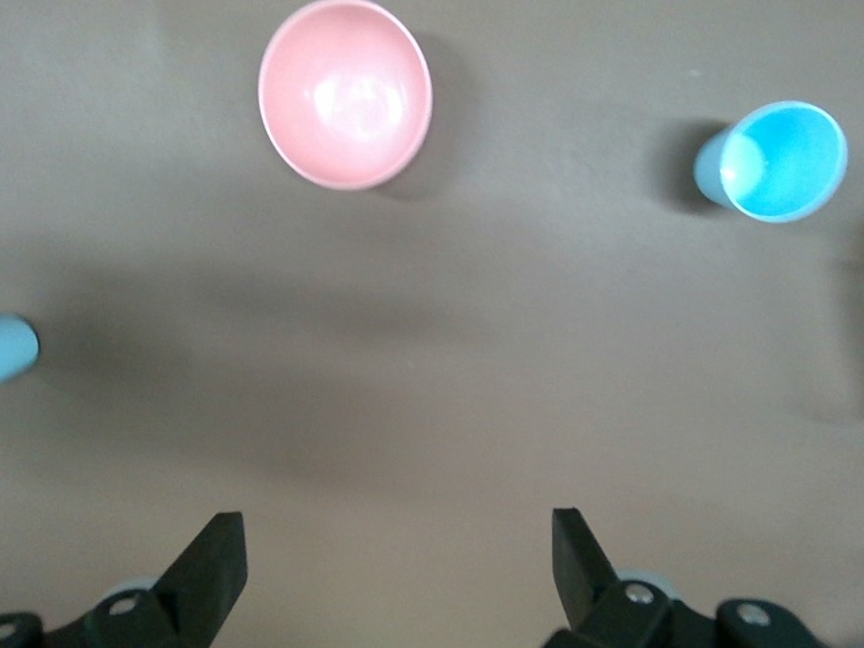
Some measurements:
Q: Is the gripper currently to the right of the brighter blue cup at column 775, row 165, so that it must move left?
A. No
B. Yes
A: A
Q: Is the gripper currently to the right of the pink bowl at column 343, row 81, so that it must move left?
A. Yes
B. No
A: A
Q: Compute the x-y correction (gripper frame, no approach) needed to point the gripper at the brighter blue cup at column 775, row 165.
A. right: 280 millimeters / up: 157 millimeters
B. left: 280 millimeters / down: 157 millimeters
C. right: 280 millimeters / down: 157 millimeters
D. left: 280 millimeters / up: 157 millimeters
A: A
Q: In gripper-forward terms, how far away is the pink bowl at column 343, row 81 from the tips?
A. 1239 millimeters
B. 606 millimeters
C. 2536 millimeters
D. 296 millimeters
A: D
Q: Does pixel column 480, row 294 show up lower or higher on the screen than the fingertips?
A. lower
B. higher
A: B
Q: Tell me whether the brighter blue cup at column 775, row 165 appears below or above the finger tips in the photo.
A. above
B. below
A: A
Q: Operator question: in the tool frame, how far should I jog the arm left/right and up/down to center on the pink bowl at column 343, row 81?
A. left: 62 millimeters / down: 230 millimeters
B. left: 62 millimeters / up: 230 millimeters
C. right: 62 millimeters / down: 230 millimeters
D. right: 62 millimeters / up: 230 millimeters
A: B
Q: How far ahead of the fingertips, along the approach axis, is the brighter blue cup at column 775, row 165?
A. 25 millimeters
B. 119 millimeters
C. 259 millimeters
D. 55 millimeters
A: C
